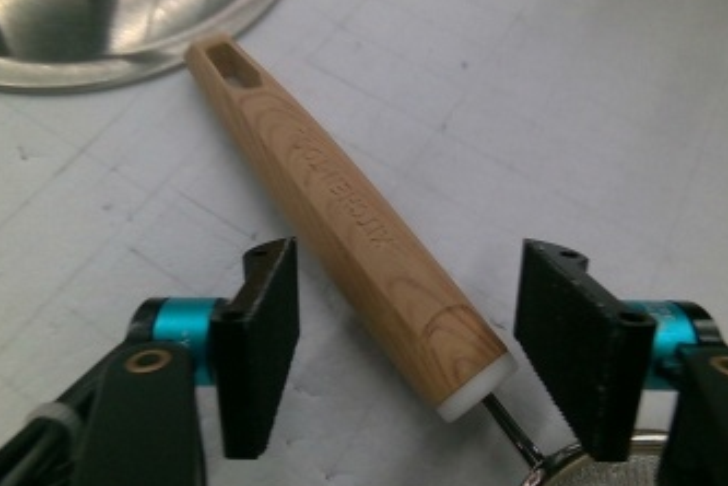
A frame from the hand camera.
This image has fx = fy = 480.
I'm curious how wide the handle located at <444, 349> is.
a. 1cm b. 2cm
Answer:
b. 2cm
